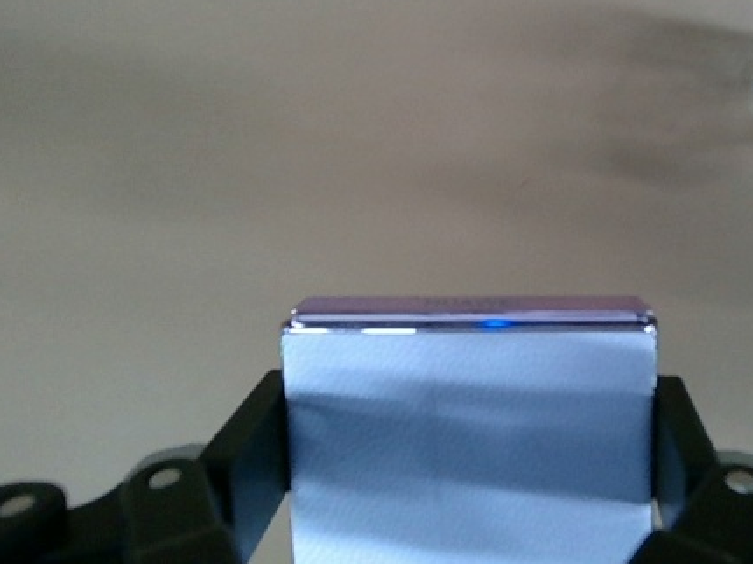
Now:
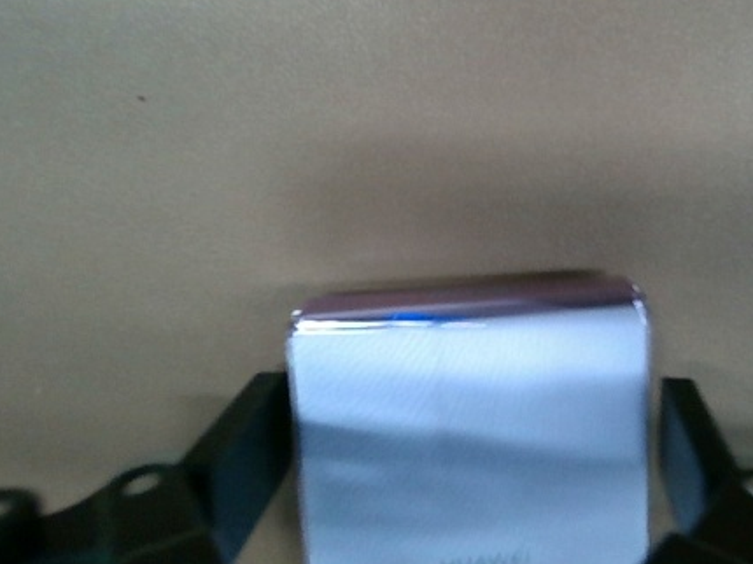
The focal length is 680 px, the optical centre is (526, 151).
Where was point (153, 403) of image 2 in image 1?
[479, 7]
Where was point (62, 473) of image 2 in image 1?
[443, 35]
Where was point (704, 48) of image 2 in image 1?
out of view
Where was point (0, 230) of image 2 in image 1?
out of view
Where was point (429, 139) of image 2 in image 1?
out of view
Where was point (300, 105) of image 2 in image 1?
out of view
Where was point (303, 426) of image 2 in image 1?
moved
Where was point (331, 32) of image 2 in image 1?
out of view
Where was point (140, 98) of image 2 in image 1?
out of view
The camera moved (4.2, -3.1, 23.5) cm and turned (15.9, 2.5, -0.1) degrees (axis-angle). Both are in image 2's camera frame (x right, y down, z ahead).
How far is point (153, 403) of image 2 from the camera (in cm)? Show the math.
Match in image 1: (479, 7)
Lens distortion: small
Without the rotation = (479, 7) rotated by (-15.9, -2.5, 0.1) degrees = (450, 198)
Disparity in x = 450 - 153 = 297 px
Pixels from centre = 450 - 526 = -76 px
Depth = (focal length · move right - pixels from centre · move ahead) / disparity = (680 · 4.2 - (-76) · 23.5) / 297 = (2856 - (-1786)) / 297 = 4642 / 297 = 15.6 cm
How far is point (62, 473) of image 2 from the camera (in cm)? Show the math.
Match in image 1: (443, 35)
Lens distortion: small
Without the rotation = (443, 35) rotated by (-15.9, -2.5, 0.1) degrees = (413, 225)
Disparity in x = 413 - 62 = 351 px
Pixels from centre = 413 - 526 = -113 px
Depth = (focal length · move right - pixels from centre · move ahead) / disparity = (680 · 4.2 - (-113) · 23.5) / 351 = (2856 - (-2655.5)) / 351 = 5511.5 / 351 = 15.7 cm
